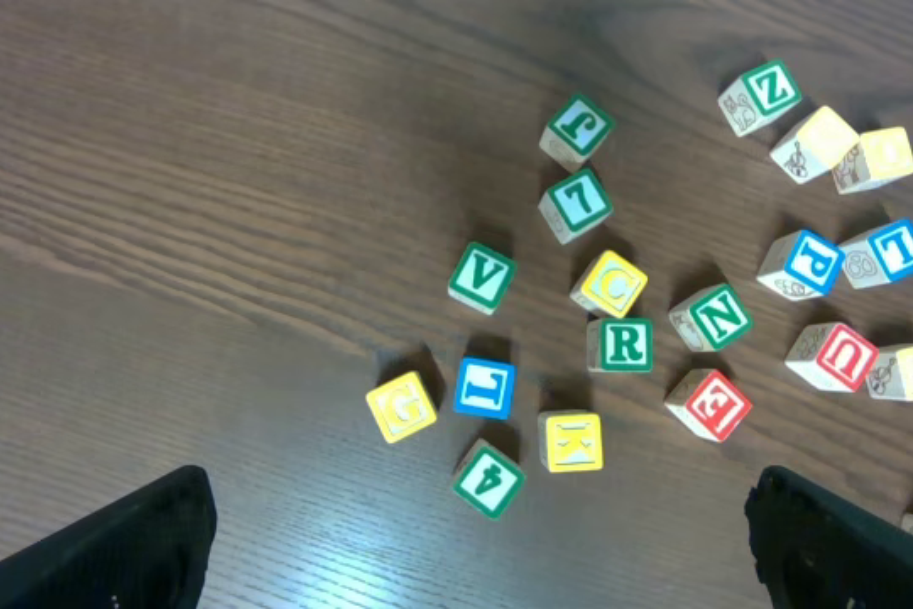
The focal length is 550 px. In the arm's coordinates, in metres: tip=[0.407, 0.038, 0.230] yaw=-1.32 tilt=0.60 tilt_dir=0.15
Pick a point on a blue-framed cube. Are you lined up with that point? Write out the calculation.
Blue-framed cube: pixel (486, 378)
Going straight down, the gripper lands at: (447, 417)
Offset right in the picture ≈ 0.021 m
Offset up in the picture ≈ 0.024 m
Picture right, in the arm's axes = (cos(yaw), sin(yaw)) = (cos(-1.32), sin(-1.32)) = (0.248, -0.969)
Picture up, in the arm's axes = (-sin(yaw), cos(yaw)) = (0.969, 0.248)
Move = offset right × picture right + offset up × picture up = 0.021 × (0.248, -0.969) + 0.024 × (0.969, 0.248) = (0.028, -0.014) m
Target = tip + move = (0.407, 0.038) + (0.028, -0.014) = (0.435, 0.024) m
Length of the move = √(0.028² + (-0.014)²) = 0.031 m
Lined up (within 0.02 m)? 0.031 ≥ 0.02, so no
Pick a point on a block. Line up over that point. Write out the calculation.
Block: pixel (761, 95)
Going straight down, the gripper lands at: (447, 417)
Offset right in the picture ≈ 0.188 m
Offset up in the picture ≈ 0.195 m
Picture right, in the arm's axes = (cos(yaw), sin(yaw)) = (cos(-1.32), sin(-1.32)) = (0.248, -0.969)
Picture up, in the arm's axes = (-sin(yaw), cos(yaw)) = (0.969, 0.248)
Move = offset right × picture right + offset up × picture up = 0.188 × (0.248, -0.969) + 0.195 × (0.969, 0.248) = (0.236, -0.134) m
Target = tip + move = (0.407, 0.038) + (0.236, -0.134) = (0.643, -0.096) m
Length of the move = √(0.236² + (-0.134)²) = 0.271 m
Already lined up (within 0.02 m)? 0.271 ≥ 0.02, so no
